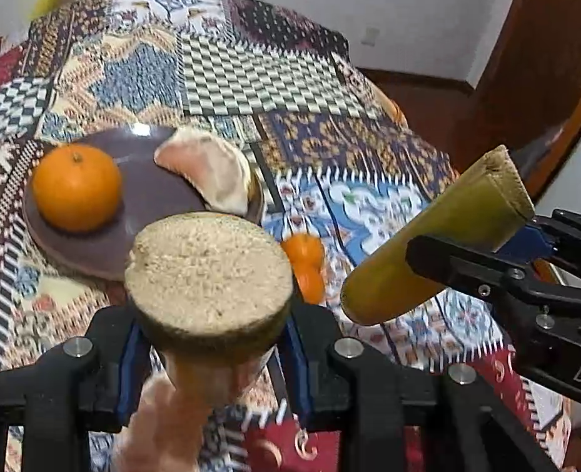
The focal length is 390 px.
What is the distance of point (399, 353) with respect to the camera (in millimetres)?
252

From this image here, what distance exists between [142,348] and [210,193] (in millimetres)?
223

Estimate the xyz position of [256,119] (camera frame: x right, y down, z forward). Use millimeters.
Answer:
(-37, -132, 421)

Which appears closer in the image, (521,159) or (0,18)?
(0,18)

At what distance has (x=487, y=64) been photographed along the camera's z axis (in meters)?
1.933

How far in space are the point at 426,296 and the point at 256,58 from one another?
478 millimetres

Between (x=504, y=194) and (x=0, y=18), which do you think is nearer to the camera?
(x=504, y=194)

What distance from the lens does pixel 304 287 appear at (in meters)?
0.248

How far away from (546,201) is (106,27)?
4.688 feet

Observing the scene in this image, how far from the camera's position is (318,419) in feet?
0.241

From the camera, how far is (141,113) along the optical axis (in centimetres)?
37.2

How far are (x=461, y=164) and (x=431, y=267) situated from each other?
5.611 feet

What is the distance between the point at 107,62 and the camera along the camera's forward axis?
425 mm

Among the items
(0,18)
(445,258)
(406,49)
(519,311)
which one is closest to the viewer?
(519,311)

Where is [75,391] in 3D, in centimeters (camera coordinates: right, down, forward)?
(-4.1, 3.3, 6.5)

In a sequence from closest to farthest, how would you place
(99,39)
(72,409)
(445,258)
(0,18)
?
(72,409), (445,258), (99,39), (0,18)

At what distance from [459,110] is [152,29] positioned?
1.997m

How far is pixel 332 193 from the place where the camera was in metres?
0.351

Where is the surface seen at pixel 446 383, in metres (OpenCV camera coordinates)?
(0.035, 0.033, 0.075)

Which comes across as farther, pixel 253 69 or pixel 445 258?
pixel 253 69

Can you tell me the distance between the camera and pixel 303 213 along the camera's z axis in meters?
0.325

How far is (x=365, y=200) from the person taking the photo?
35.8 cm

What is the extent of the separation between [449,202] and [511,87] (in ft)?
7.124
